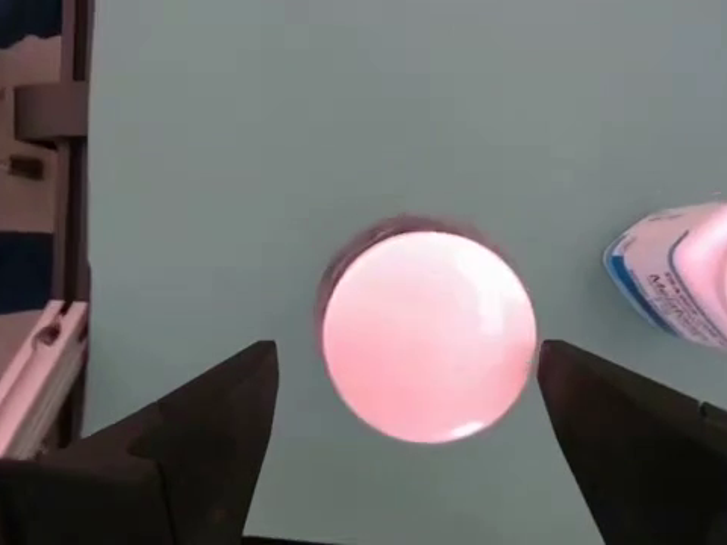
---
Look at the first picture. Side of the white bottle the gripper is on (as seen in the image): left
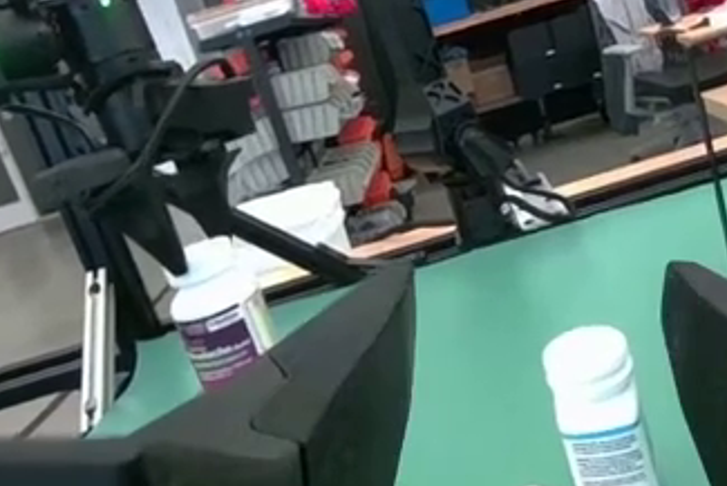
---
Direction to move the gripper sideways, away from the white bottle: left.
